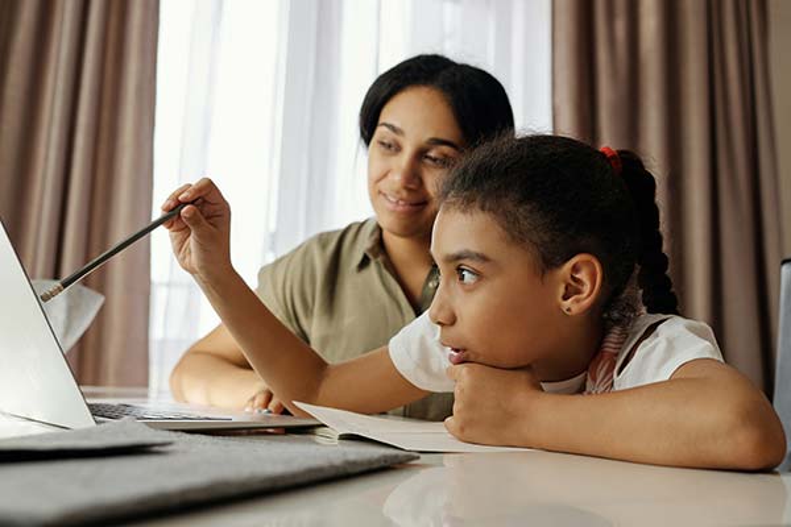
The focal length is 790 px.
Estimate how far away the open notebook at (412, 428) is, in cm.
76.0
